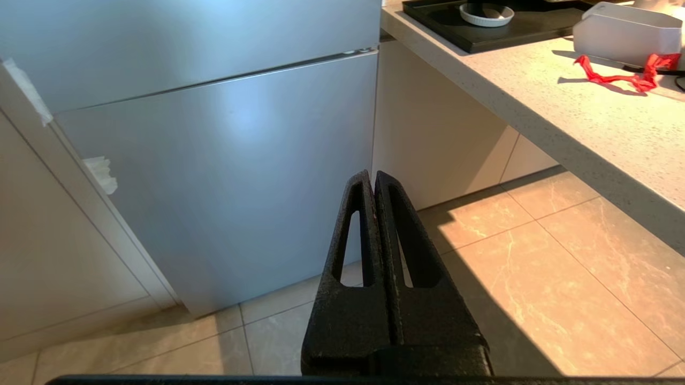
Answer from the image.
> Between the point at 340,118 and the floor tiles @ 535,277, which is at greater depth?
floor tiles @ 535,277
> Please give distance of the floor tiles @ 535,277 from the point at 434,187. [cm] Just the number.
48.3
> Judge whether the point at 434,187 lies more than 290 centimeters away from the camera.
No.
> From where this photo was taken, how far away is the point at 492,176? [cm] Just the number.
137.7
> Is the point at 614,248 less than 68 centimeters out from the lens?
No.
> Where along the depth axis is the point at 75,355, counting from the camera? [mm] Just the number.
1074
